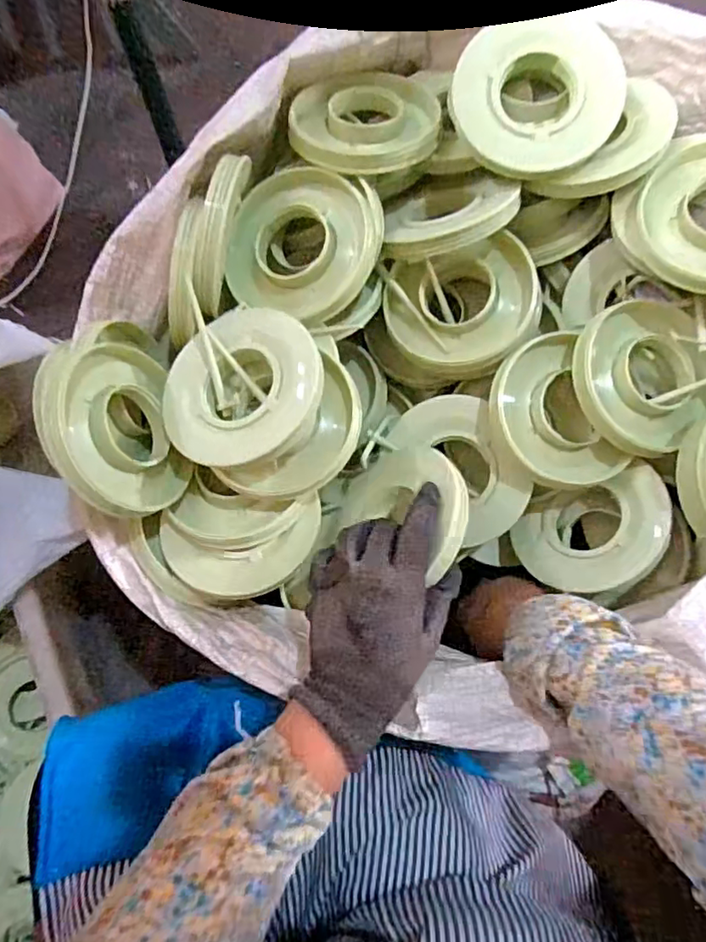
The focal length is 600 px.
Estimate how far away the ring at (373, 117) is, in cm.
50.7
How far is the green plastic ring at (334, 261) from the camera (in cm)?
49.2
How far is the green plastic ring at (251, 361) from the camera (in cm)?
45.5
